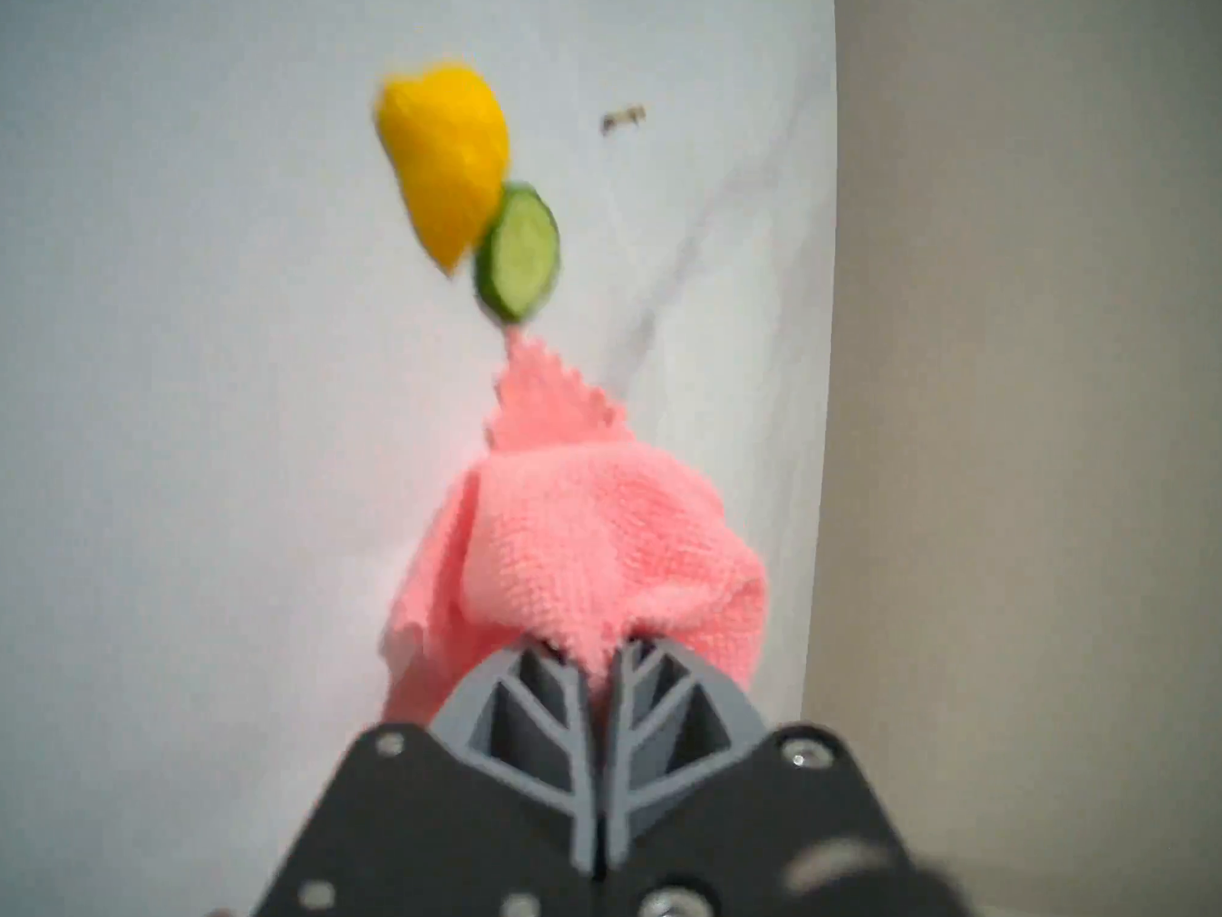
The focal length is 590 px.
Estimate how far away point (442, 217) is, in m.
0.111
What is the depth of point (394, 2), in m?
0.098
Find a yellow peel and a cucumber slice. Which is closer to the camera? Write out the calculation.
Yellow peel: pixel (448, 159), depth ≈ 10.6 cm
Cucumber slice: pixel (519, 253), depth ≈ 13.2 cm
Depths: 10.6 < 13.2
Closer to the camera: yellow peel
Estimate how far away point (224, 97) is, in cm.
7.4
